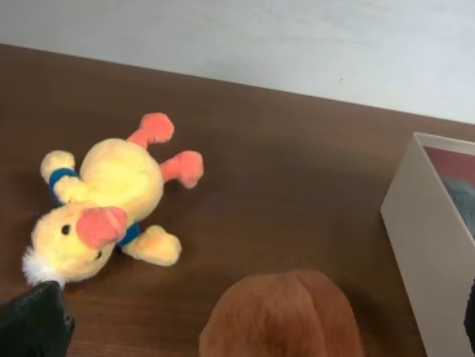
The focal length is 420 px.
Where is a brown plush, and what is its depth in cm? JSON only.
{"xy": [280, 335], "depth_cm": 18.9}
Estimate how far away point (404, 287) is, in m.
0.340
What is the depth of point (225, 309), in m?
0.212
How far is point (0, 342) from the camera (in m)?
0.072
